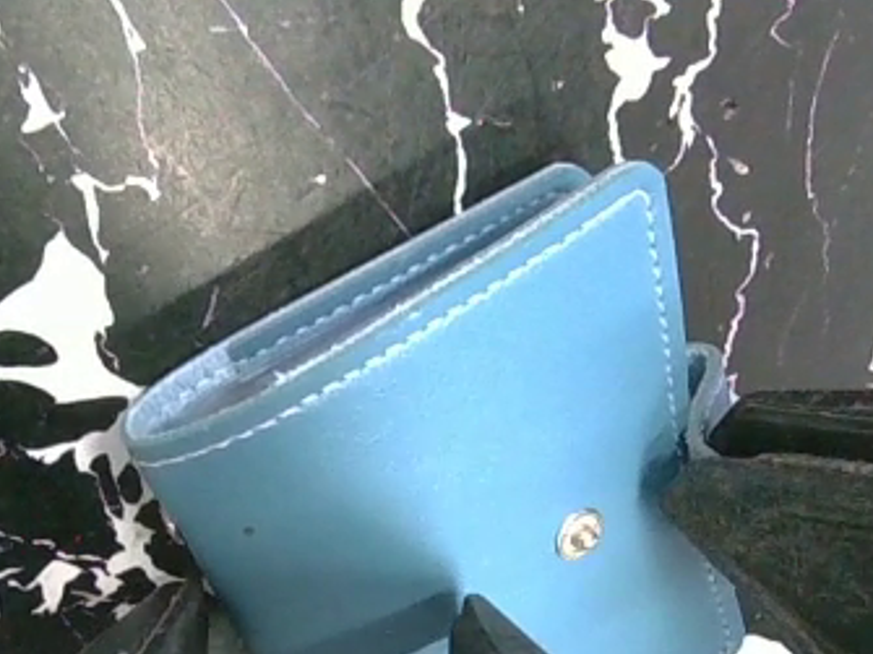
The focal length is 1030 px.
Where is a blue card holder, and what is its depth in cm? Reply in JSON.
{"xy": [462, 420], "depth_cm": 13.5}
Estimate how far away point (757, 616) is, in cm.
22.3
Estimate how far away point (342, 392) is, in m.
0.12
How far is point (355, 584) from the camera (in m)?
0.14
